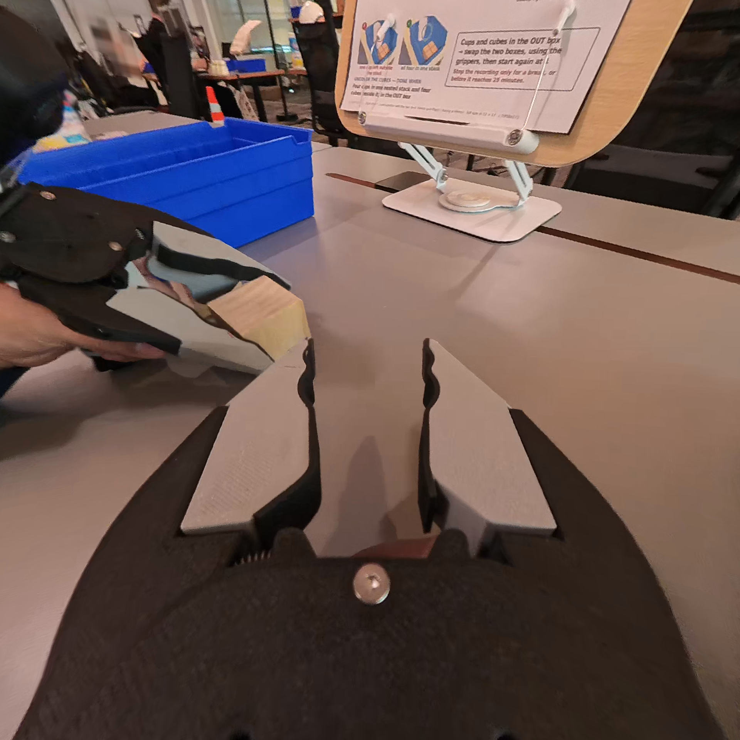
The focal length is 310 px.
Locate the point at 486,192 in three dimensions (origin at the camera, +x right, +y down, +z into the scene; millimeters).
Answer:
(182, -277, 486)

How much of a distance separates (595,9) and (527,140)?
88 millimetres

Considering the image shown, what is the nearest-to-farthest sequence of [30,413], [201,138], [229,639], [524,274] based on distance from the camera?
[229,639]
[30,413]
[524,274]
[201,138]

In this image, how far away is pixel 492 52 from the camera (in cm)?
28.8

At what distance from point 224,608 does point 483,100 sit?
1.352ft

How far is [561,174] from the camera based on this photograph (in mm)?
2428

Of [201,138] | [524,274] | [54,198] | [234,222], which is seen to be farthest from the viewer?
[201,138]

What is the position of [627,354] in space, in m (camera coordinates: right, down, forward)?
(0.203, -0.012, 0.245)

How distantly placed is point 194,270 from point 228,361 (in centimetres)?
8.2

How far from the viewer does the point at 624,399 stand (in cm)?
21.6

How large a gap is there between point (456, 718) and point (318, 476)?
0.049 meters

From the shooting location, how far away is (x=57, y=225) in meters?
0.169

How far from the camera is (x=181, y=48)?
64.08 inches

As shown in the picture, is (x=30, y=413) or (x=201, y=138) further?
(x=201, y=138)

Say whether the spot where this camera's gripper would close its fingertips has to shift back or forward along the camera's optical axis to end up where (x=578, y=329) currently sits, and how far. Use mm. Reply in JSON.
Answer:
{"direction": "forward", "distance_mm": 116}

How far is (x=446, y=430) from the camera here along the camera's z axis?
8.5cm

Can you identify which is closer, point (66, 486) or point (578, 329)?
point (66, 486)

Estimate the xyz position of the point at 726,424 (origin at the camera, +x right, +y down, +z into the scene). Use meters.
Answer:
(0.229, 0.035, 0.199)

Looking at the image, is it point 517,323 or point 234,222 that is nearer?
point 517,323

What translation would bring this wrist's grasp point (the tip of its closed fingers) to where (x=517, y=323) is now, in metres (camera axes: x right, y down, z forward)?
(0.132, -0.027, 0.124)

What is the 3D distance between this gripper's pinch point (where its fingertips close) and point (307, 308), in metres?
0.172

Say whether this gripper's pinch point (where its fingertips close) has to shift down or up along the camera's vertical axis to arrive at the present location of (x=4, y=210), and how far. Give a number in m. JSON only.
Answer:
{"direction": "up", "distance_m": 0.066}

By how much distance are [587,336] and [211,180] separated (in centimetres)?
40.1

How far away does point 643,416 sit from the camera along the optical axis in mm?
206

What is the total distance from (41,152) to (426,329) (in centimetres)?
50.6

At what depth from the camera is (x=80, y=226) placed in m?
0.176

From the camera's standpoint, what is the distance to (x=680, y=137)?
0.984 meters
